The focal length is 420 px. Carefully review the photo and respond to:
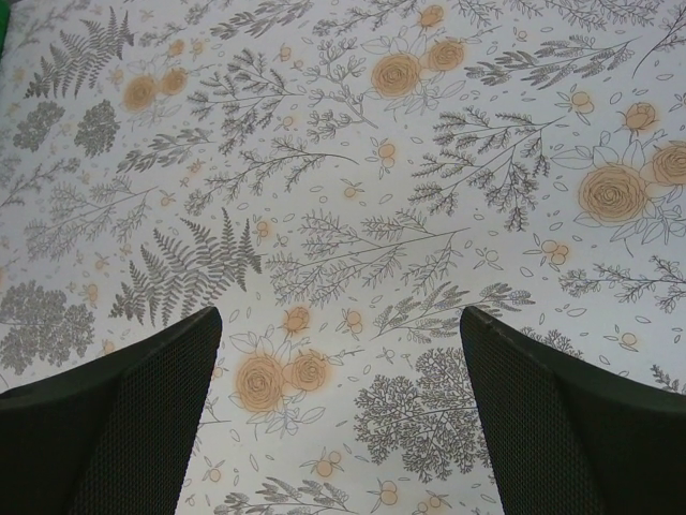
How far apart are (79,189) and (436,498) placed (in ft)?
1.390

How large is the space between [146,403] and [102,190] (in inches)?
15.15

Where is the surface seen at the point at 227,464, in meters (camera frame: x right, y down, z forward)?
(-0.087, 0.152, 0.315)

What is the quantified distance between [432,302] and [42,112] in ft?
1.549

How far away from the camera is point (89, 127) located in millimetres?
434

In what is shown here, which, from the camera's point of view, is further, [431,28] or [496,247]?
[431,28]

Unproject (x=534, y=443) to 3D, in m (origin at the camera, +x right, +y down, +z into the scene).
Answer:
(0.042, 0.039, 0.091)

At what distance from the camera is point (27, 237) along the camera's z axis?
43.1 cm

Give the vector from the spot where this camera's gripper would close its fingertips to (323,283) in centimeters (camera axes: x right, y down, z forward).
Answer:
(-1.4, -0.3, 17.1)

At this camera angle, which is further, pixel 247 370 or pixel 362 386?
pixel 247 370

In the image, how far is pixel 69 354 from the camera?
15.06 inches

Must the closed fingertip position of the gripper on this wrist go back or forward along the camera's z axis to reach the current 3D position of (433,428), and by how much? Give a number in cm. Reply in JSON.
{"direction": "forward", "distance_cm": 12.7}

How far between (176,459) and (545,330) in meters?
0.234

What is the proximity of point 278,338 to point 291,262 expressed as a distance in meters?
0.060

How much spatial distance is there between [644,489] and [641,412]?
0.012m

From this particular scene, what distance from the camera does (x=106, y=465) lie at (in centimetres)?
7.8

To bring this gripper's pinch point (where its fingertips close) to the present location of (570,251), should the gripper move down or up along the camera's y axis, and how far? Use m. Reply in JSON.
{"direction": "up", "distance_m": 0.026}

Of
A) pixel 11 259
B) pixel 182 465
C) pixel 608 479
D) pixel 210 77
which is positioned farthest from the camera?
pixel 11 259

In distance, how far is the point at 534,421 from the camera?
91 millimetres

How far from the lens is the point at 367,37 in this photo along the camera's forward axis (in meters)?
0.351

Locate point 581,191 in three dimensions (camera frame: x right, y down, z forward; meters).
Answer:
(0.158, -0.047, 0.277)

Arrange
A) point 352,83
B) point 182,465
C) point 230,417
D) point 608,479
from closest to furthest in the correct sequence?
1. point 608,479
2. point 182,465
3. point 230,417
4. point 352,83

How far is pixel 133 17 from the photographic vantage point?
1.465 ft

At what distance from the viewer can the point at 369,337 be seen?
301 mm

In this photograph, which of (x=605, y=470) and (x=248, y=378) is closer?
(x=605, y=470)

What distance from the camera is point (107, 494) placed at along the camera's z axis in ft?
0.259

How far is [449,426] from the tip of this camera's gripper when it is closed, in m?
0.168
